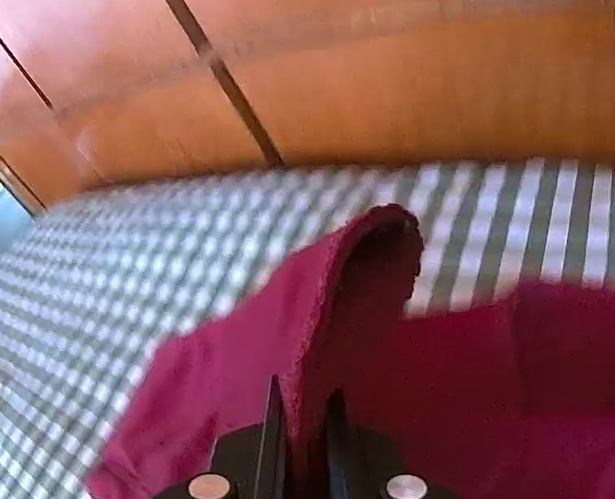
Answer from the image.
Input: Please compute the straight-line distance between the spot at (538, 56) and the spot at (263, 263). Answer in cm. Round it. Digits only.
Output: 27
Input: Need depth of the spot at (538, 56) from the camera. Answer in cm. Round it. Digits only.
Output: 33
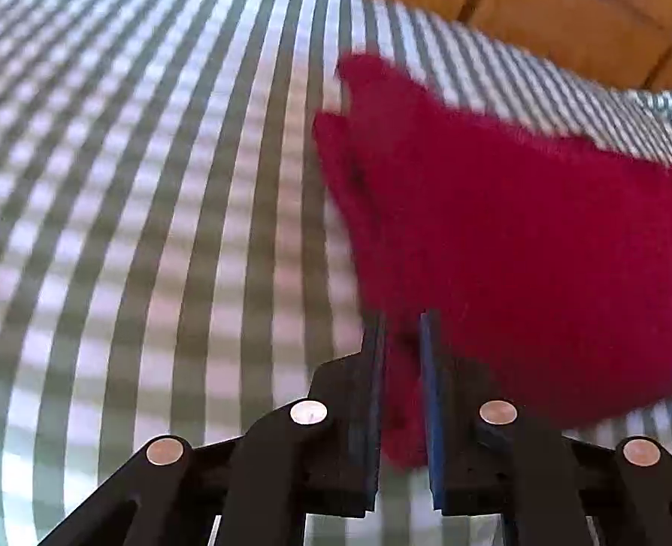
Input: Please compute the straight-line distance between the spot at (537, 177) and the spot at (598, 413). Answer in cm. Round it. Digits only.
Output: 18
Input: Need depth of the spot at (188, 412) from the camera. Answer in cm. Round it. Digits only.
Output: 19
